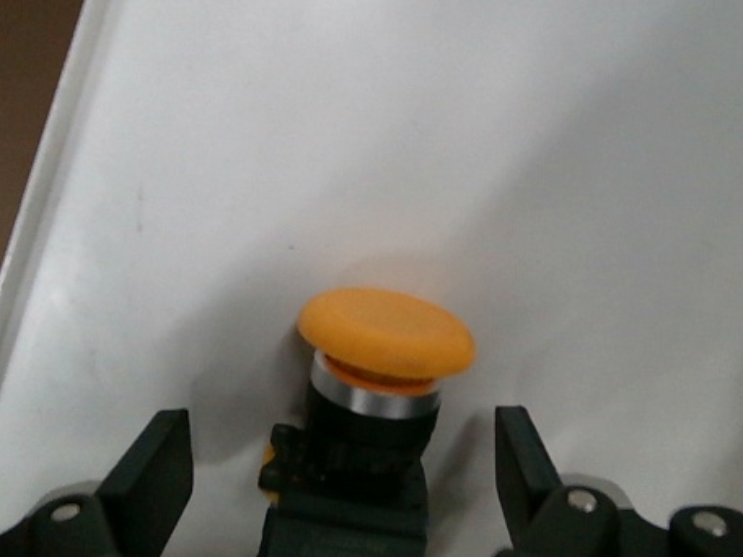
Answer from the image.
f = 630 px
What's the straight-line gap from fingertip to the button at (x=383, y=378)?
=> about 4.4 centimetres
